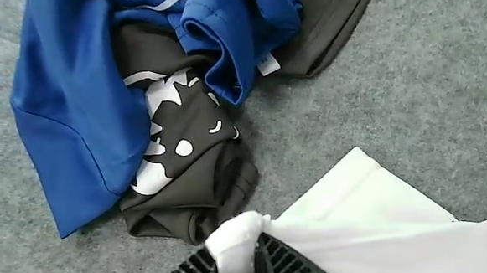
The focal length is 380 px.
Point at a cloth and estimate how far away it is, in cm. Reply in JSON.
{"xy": [196, 176], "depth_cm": 23.1}
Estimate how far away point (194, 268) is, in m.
0.108
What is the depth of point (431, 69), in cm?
25.0
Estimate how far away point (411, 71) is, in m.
0.252
